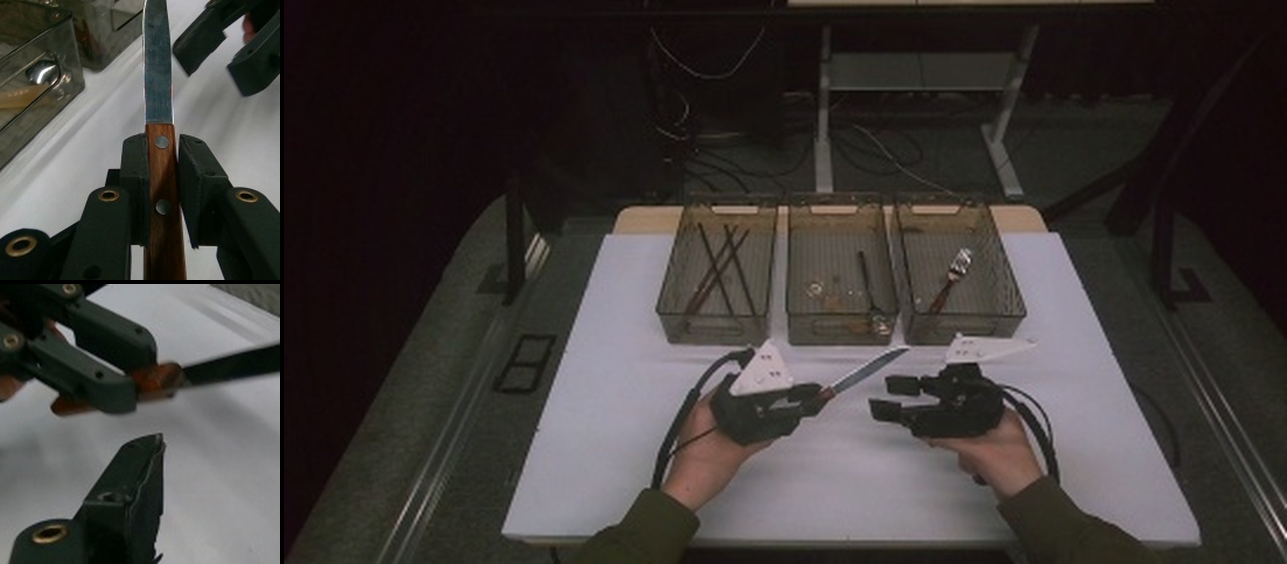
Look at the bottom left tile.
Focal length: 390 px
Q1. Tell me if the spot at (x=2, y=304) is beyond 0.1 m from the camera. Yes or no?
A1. yes

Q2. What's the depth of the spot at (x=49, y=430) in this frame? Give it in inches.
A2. 13.1 in or so.

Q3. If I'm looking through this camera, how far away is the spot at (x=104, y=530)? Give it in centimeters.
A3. It's roughly 6.9 cm from the lens.

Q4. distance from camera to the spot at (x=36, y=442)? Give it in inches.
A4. It's roughly 12.9 in from the lens.

